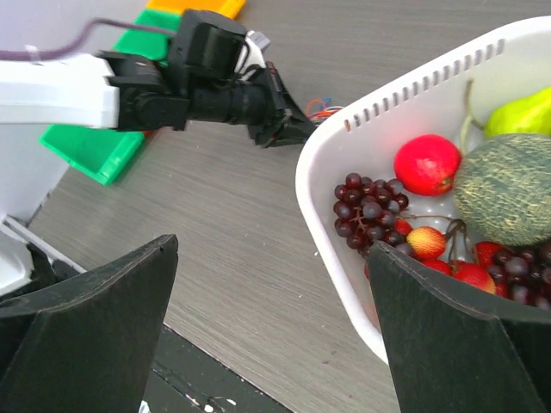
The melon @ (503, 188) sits 11.0 in from the gripper's fingertips.
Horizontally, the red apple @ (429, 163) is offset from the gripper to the right.
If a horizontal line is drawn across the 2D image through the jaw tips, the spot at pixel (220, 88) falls above it.
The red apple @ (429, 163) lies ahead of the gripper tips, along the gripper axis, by 8.2 in.
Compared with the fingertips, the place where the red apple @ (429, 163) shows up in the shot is higher.
